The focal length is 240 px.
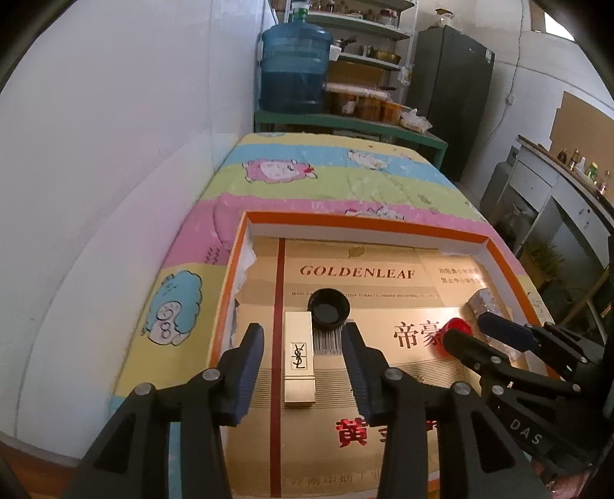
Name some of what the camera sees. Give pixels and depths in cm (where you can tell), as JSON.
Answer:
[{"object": "shallow orange-rimmed box", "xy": [364, 221], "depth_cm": 22.3}, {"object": "gold lipstick tube", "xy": [299, 360], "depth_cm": 13.0}, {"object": "black cap", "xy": [328, 308], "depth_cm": 16.8}, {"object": "striped cartoon blanket", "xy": [346, 176], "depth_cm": 36.5}, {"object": "patterned grey block", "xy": [481, 304], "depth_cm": 17.3}, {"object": "blue water jug", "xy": [293, 65]}]

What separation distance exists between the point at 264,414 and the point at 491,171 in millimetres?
2348

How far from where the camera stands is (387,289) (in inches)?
7.74

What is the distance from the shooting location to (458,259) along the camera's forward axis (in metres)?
0.240

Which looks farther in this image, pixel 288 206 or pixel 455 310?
pixel 288 206

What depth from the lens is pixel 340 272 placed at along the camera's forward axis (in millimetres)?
208

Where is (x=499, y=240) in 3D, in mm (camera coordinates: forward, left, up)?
(299, -336, 47)

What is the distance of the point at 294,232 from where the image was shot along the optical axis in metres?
0.228

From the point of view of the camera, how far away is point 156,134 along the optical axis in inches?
6.76

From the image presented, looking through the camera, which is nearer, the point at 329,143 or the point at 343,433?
the point at 343,433

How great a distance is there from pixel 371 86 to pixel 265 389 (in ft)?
3.615

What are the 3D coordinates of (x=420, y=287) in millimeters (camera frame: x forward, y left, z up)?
(202, -109, -18)

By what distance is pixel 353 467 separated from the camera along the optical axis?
0.101m

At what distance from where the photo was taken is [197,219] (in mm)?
257

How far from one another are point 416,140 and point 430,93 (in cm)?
108.6

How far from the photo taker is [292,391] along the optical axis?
11.9 centimetres

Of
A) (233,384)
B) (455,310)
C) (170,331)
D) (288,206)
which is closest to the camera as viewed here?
(233,384)

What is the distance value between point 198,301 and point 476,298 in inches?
9.83
